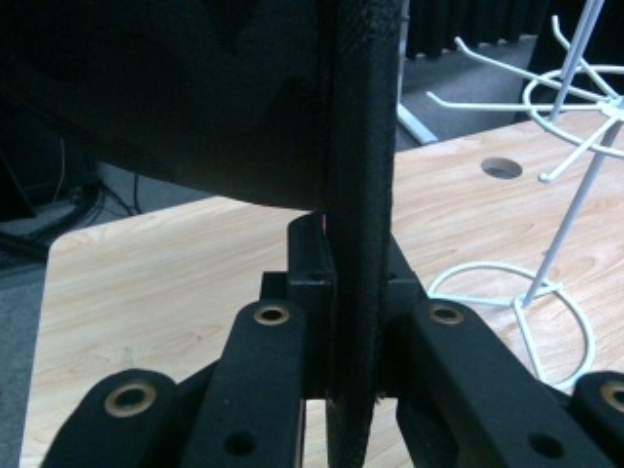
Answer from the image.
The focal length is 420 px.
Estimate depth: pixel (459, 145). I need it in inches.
23.0 in.

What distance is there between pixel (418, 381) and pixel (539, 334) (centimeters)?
34.0 cm.

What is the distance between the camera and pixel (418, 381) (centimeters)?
7.5 cm.

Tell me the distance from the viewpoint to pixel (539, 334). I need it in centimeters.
36.2 cm.

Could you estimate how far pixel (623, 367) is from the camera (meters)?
0.339 m.

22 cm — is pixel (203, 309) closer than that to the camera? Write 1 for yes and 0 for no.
0

